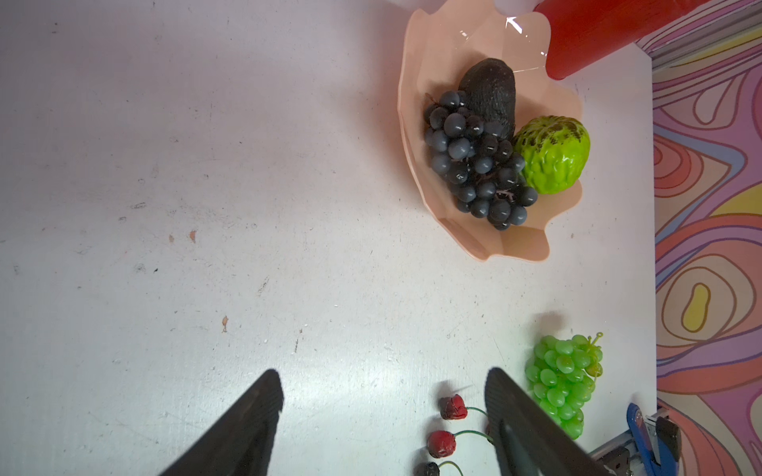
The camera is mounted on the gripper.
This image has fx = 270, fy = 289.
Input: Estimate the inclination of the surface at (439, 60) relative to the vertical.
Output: 51°
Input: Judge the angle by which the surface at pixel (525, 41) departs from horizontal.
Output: 50°
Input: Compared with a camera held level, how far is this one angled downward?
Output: 63°
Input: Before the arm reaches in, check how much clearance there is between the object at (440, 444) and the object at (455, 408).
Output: 13 mm
